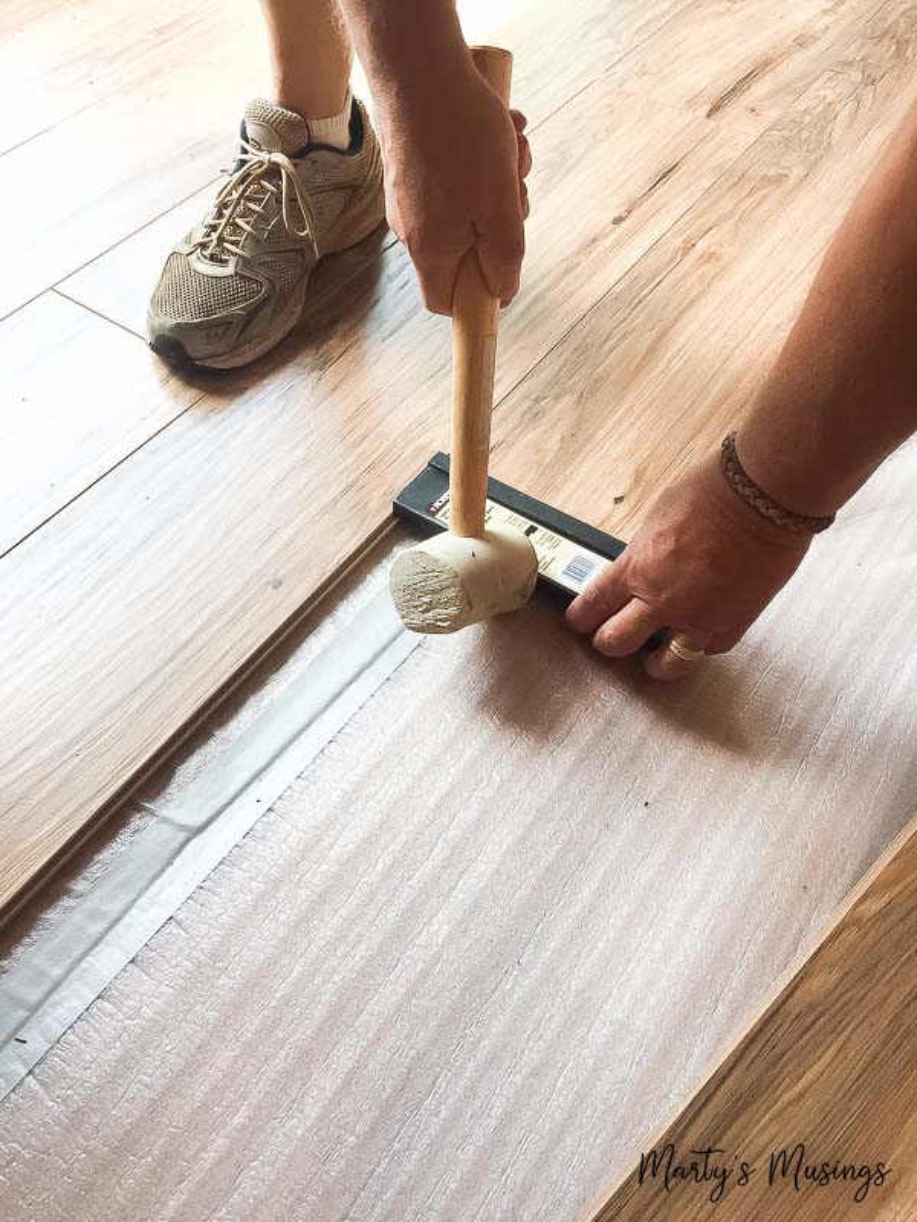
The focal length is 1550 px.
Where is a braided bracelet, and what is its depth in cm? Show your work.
Pixel: (763, 497)
Opposite edges: (720, 457), (816, 533)
Size in pixels = √((816 - 720)² + (533 - 457)²) = 122 px
Real size ≈ 6.6 cm
Depth = focal length × real size / size in pixels = 1550 × 6.6 / 122 = 83.9 cm
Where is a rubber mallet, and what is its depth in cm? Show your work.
Pixel: (468, 547)
Opposite edges: (454, 630), (495, 48)
Size in pixels = √((495 - 454)² + (630 - 48)²) = 583 px
Real size ≈ 34.1 cm
Depth = focal length × real size / size in pixels = 1550 × 34.1 / 583 = 90.7 cm
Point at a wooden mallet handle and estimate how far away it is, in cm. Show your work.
Pixel: (473, 359)
Opposite edges: (463, 533), (491, 48)
Size in pixels = √((491 - 463)² + (533 - 48)²) = 486 px
Real size ≈ 27.1 cm
Depth = focal length × real size / size in pixels = 1550 × 27.1 / 486 = 86.4 cm
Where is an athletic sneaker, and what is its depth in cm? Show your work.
Pixel: (263, 240)
Opposite edges: (174, 359), (361, 106)
Size in pixels = √((361 - 174)² + (359 - 106)²) = 315 px
Real size ≈ 23.0 cm
Depth = focal length × real size / size in pixels = 1550 × 23.0 / 315 = 113.2 cm
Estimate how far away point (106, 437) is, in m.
1.07
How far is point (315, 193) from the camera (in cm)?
114.9
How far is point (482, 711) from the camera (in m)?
0.94
